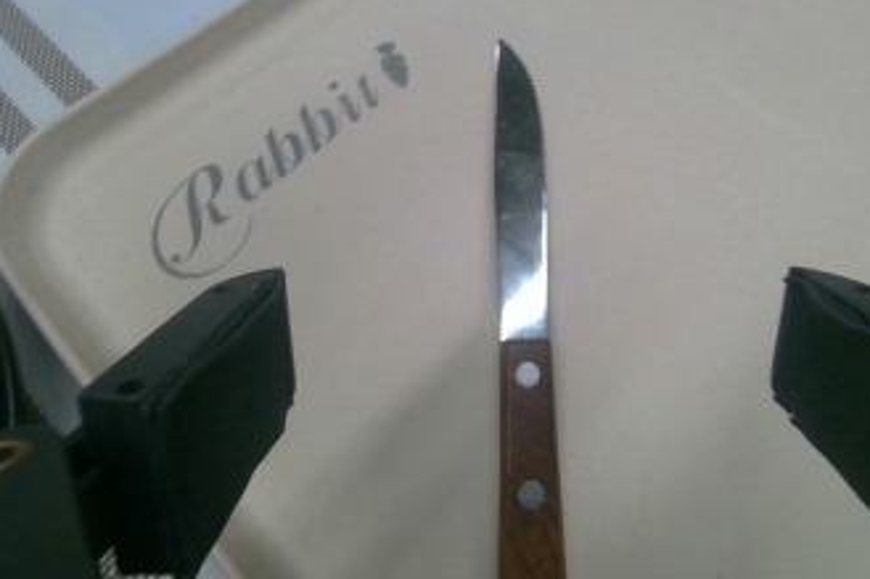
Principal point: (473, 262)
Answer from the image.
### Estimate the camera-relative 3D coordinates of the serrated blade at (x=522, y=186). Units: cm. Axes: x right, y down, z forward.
(1.4, -2.3, 17.4)

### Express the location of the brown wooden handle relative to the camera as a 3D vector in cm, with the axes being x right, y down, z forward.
(1.3, 6.5, 13.3)

